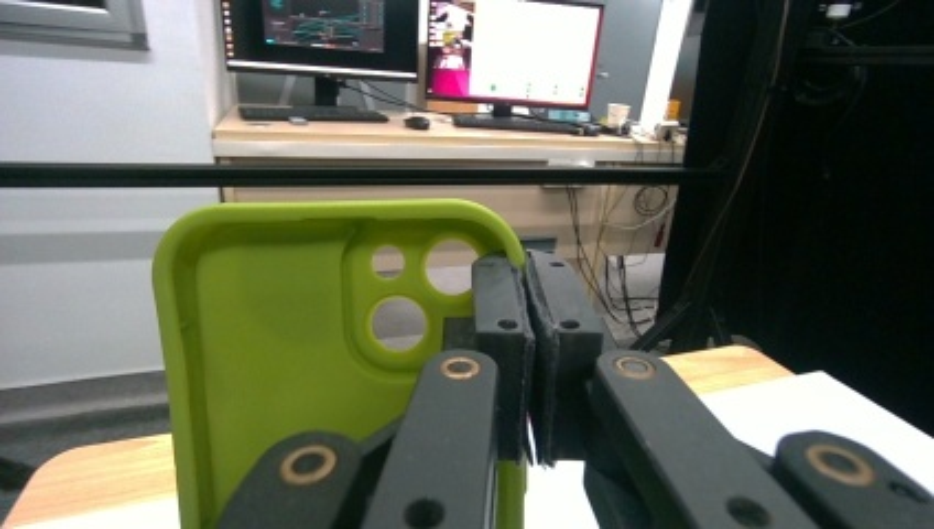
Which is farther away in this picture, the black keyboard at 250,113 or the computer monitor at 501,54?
The computer monitor sits farther back.
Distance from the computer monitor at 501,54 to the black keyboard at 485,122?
They're about 26.2cm apart.
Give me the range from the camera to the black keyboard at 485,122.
It's about 164.7cm away.
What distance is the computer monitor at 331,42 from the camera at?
154.4cm.
